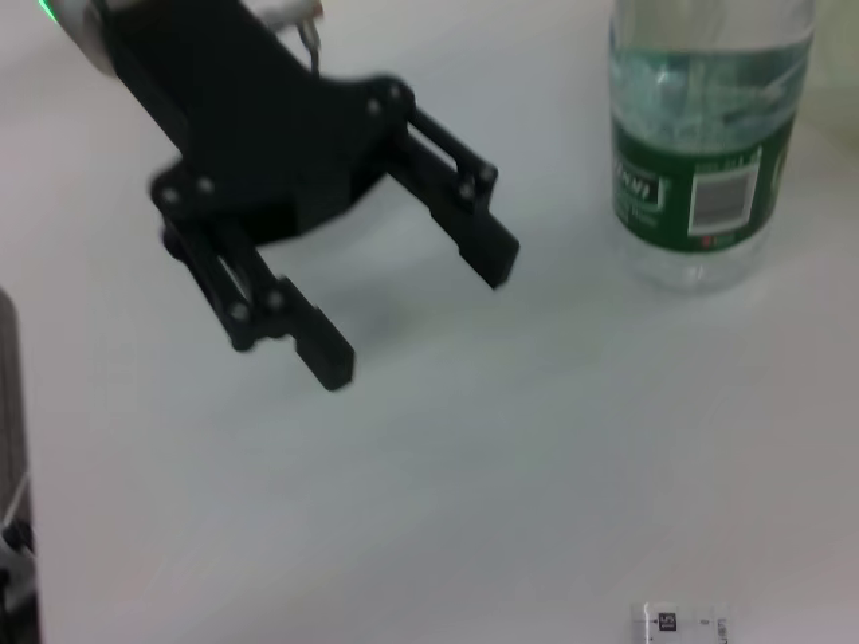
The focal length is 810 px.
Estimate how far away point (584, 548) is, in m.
0.272
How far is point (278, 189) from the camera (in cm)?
22.7
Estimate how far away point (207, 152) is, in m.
0.225
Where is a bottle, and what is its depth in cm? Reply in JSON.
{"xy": [705, 146], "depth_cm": 25.7}
